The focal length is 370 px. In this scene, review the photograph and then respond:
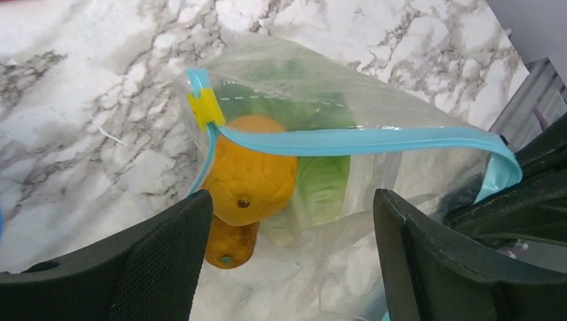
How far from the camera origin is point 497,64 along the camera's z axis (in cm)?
56.5

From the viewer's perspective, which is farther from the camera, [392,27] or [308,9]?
[392,27]

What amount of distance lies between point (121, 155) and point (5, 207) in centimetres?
8.8

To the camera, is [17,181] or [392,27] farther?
[392,27]

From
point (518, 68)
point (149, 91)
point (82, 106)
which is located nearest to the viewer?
point (82, 106)

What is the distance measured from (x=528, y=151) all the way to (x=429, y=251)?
83 mm

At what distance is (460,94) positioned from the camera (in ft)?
1.706

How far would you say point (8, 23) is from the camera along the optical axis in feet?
1.010

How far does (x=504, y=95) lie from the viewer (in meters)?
0.563

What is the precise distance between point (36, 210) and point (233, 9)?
257 mm

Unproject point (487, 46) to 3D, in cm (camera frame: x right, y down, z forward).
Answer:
(32.4, -18.1, 55.9)

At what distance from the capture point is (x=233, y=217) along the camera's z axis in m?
0.227

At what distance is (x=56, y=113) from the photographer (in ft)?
1.030

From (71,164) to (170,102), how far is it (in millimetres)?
97

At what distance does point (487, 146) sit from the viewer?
0.128m

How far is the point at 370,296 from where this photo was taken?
0.416 meters

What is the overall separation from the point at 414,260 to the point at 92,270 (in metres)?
0.073

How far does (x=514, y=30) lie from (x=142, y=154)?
0.641m

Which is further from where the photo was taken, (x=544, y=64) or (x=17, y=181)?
(x=544, y=64)

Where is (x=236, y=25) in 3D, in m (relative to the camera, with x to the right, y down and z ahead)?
(-0.049, -0.142, 0.388)

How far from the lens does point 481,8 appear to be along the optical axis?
0.565 metres

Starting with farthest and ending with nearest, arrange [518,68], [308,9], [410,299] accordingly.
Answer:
[518,68] → [308,9] → [410,299]

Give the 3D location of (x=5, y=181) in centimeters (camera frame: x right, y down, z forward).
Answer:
(-21.1, 1.5, 29.6)
